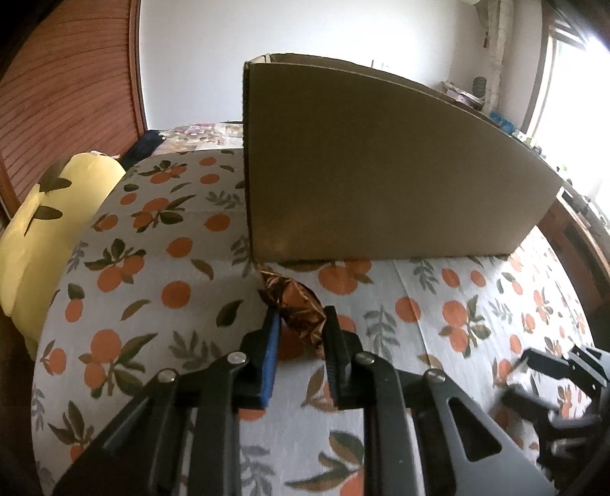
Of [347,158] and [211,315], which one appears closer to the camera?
[347,158]

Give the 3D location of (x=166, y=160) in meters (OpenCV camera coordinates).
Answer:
(-0.167, -0.113, 0.235)

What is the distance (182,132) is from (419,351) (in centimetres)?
112.5

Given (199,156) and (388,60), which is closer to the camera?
(199,156)

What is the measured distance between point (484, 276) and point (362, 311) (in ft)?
0.442

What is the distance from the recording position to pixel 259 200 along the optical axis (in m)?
0.115

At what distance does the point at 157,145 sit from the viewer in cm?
70.2

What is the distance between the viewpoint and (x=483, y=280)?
0.535 feet

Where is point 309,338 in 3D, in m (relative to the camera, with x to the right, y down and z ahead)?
(0.003, 0.042, 0.110)

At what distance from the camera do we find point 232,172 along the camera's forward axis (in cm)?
22.3

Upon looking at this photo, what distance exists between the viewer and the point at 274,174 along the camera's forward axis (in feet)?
0.339

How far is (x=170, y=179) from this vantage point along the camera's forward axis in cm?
20.8

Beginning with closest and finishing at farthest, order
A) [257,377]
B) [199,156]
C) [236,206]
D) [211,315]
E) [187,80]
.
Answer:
[257,377] → [211,315] → [236,206] → [199,156] → [187,80]

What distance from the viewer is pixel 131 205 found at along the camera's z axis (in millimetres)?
175

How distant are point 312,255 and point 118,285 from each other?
136 mm

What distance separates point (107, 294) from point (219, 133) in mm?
984

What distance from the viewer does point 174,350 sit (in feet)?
0.338

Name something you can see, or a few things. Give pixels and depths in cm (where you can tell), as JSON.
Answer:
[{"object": "tall cardboard box", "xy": [381, 183], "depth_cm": 11.3}, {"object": "wooden slatted panel", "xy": [65, 80]}, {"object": "shiny brown foil snack", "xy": [296, 299], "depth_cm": 11.2}, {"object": "yellow pillow", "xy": [46, 229]}]
